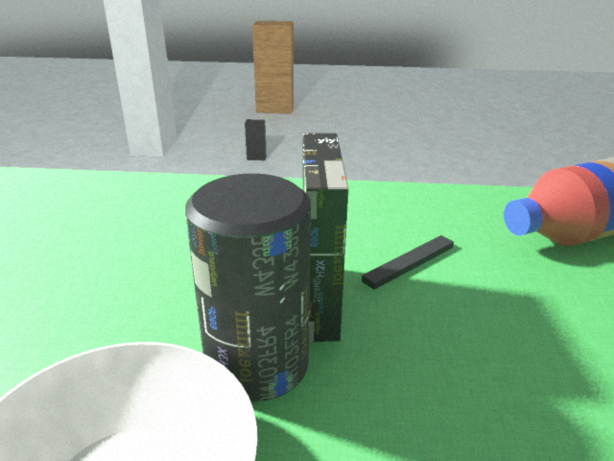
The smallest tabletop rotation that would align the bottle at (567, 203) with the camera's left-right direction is 23 degrees.
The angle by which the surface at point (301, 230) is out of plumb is 0 degrees.
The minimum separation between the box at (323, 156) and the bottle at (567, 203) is 15.3 cm.
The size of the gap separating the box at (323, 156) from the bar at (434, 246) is 2.2 cm.
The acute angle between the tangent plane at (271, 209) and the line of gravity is 90 degrees.
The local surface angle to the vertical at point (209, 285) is 0 degrees.
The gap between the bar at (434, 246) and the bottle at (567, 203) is 4.6 cm.
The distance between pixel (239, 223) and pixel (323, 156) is 10.4 cm.
